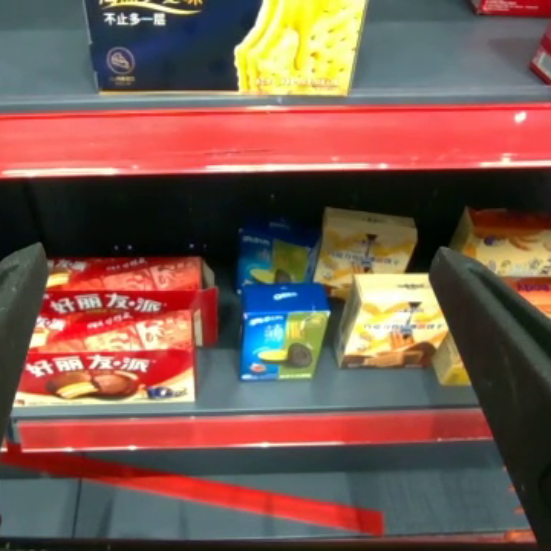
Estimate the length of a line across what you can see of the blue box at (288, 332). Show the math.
True size ≈ 9.7 cm
Opposite edges: (244, 332), (325, 332)
Size in the image = 325 − 244 = 81 px
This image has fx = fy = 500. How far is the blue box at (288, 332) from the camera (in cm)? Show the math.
Depth = focal length × true size / size in the image = 500 × 9.7 / 81 = 59.9 cm
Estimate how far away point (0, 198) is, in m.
0.708
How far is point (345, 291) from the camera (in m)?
0.710
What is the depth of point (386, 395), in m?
0.650
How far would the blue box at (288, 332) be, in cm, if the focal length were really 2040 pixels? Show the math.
Depth = focal length × true size / size in the image = 2040 × 9.7 / 81 = 244.3 cm
